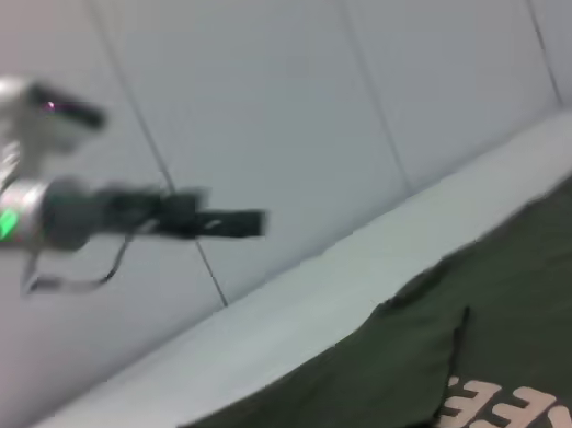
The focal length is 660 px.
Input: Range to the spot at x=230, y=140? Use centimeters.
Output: 98.0
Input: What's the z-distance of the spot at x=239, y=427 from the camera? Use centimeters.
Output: 54.5
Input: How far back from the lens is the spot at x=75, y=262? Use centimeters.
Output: 87.3
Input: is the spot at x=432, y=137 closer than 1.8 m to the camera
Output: Yep
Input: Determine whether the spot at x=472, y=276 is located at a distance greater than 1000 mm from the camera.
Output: Nope
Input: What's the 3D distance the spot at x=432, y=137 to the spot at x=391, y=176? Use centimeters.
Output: 11.1
